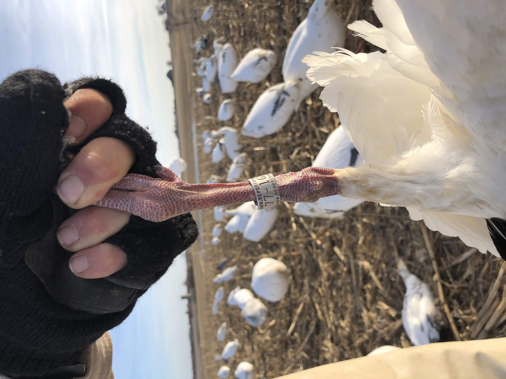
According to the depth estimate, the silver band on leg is 6.9 inches from the camera.
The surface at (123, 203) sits 5.9 inches from the camera.
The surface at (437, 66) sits 6.5 inches from the camera.
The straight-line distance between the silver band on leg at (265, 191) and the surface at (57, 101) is 3.5 inches.
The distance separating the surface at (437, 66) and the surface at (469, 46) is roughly 0.5 inches.
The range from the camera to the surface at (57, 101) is 5.3 inches.
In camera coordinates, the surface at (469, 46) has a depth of 6.1 inches.
